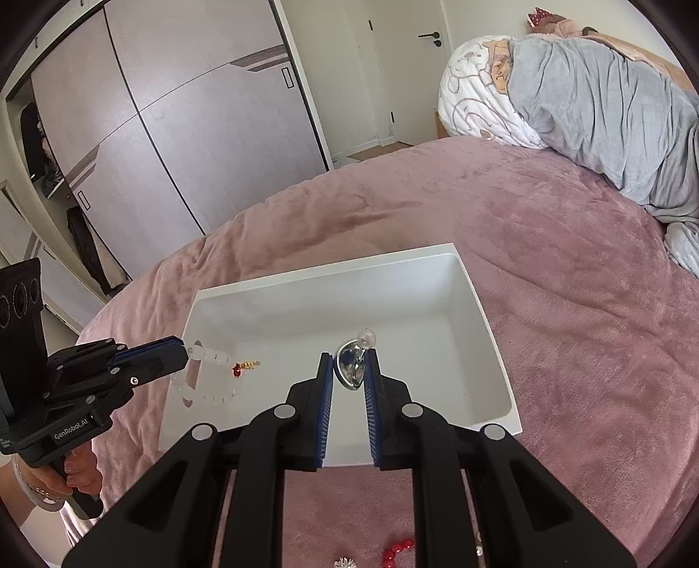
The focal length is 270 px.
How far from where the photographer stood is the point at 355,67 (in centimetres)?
171.2

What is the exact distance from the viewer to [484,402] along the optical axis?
0.635 feet

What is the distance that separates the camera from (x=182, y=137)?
1113 mm

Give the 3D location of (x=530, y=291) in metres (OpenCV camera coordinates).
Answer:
(0.242, 0.001, 0.301)

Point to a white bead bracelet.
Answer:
(209, 379)

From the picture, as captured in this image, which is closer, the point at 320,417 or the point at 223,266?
the point at 320,417

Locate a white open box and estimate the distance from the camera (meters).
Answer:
(475,301), 0.203 meters

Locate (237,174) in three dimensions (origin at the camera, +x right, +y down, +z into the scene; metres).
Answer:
(-0.673, -0.699, 1.410)

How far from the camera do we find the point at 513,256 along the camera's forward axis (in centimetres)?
34.8

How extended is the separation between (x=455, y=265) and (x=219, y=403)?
11.92 inches

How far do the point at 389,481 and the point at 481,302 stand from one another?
23.5 centimetres

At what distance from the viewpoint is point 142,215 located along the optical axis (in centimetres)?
125.5

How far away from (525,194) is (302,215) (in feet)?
1.480

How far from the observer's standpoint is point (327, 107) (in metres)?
1.866

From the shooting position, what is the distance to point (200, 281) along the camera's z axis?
1.430 ft

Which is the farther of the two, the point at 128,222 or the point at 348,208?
the point at 128,222

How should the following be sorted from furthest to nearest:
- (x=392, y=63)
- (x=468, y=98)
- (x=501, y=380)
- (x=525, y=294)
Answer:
1. (x=392, y=63)
2. (x=468, y=98)
3. (x=525, y=294)
4. (x=501, y=380)

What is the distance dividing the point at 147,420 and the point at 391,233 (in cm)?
47.9

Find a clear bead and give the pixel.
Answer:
[366, 338]

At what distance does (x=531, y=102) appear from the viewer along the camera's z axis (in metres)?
0.446
